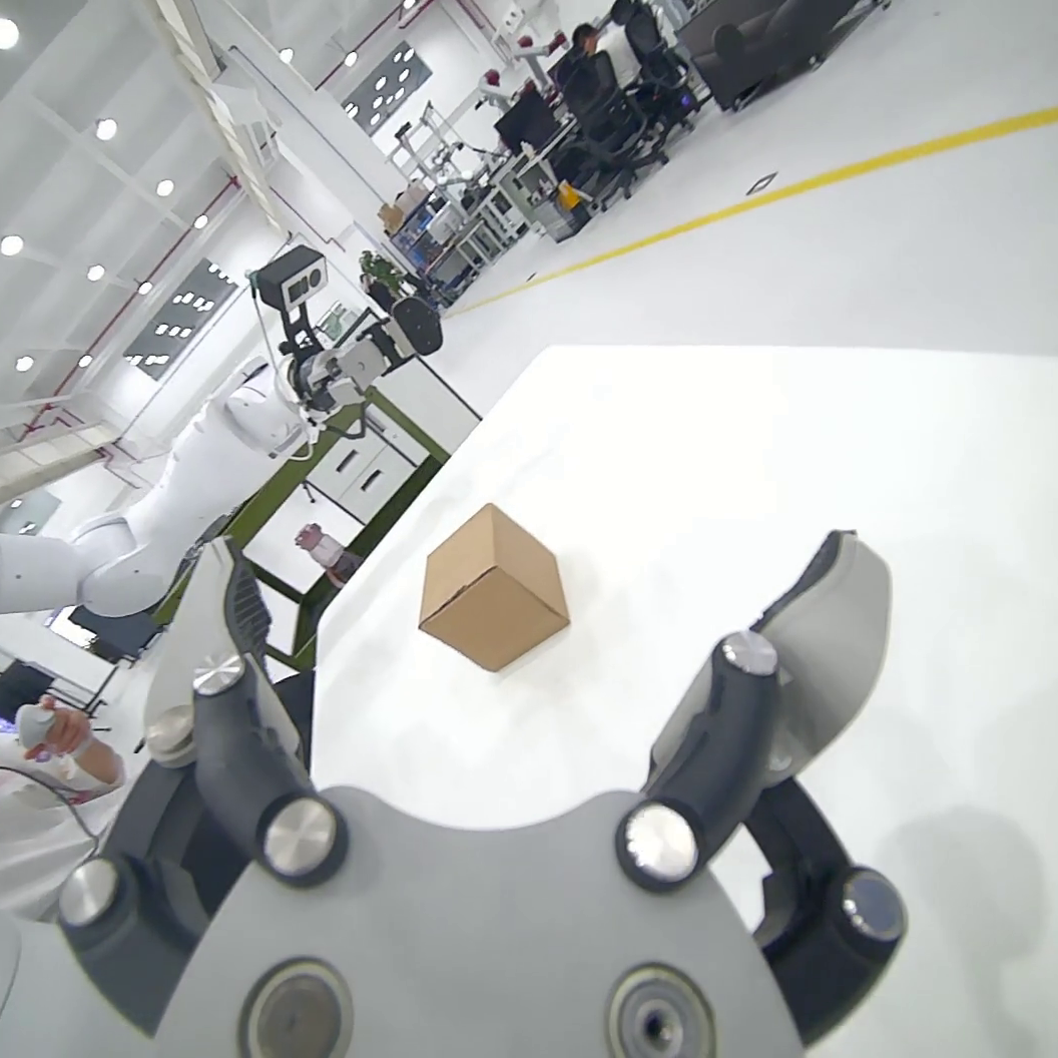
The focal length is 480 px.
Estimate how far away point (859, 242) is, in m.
1.361
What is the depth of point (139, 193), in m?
4.861
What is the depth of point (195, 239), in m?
5.574
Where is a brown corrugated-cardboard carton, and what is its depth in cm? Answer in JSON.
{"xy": [491, 593], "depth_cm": 34.0}
